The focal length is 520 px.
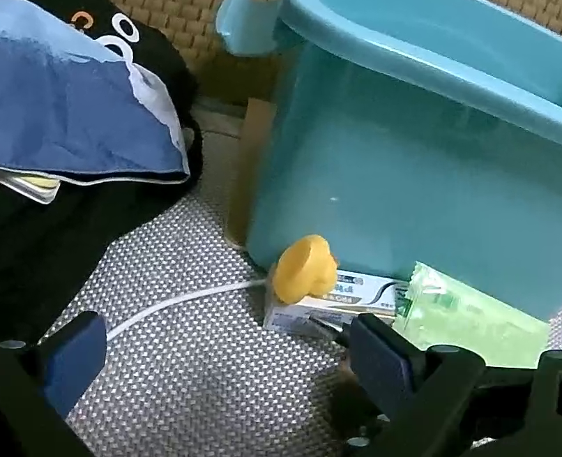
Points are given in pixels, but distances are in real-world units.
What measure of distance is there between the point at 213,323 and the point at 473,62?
261mm

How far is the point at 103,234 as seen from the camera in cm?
25.8

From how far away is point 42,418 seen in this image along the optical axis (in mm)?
70

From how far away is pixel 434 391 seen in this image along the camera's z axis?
0.086m

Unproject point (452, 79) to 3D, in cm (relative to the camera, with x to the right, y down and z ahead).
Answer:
(6.7, -5.6, 18.7)

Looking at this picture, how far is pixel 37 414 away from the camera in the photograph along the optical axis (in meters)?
0.071

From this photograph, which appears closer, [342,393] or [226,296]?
[342,393]

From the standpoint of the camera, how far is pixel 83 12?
32.2 centimetres

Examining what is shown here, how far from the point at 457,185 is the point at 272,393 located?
0.131 m

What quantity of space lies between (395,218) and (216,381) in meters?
0.116

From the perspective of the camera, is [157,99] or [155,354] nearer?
[155,354]

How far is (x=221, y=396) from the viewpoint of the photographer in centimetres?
22.7

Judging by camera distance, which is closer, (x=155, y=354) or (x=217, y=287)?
(x=155, y=354)

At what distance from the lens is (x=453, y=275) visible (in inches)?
11.09

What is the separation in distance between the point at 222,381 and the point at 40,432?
0.565ft

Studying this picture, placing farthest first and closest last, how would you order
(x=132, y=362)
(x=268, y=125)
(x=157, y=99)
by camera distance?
(x=268, y=125) → (x=157, y=99) → (x=132, y=362)

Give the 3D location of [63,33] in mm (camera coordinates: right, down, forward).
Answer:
(-134, -121, 288)

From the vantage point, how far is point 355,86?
0.203 metres

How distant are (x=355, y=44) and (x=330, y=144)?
54 millimetres

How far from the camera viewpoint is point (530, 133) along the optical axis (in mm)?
210

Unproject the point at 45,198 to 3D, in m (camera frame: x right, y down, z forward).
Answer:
(-0.117, -0.014, 0.241)

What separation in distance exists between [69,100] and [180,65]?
13.2cm

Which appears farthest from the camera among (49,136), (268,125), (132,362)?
(268,125)
